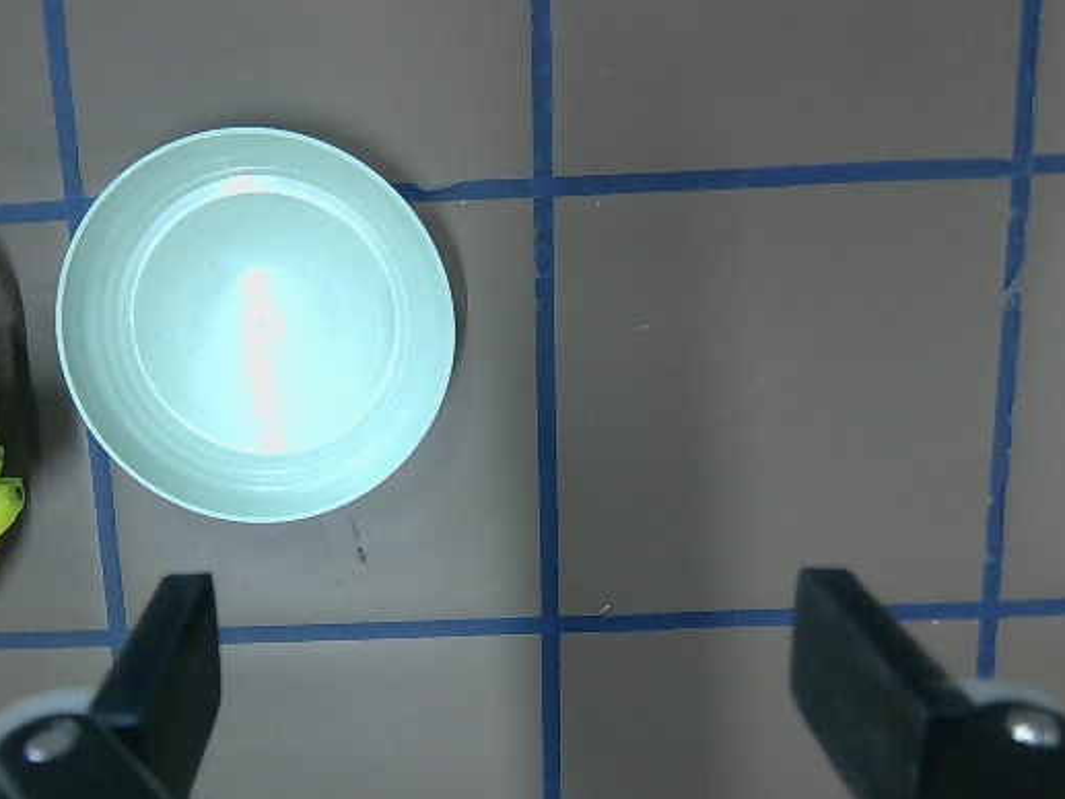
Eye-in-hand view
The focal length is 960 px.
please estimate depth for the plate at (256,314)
49.3 centimeters.

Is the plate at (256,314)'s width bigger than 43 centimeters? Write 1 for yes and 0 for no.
0

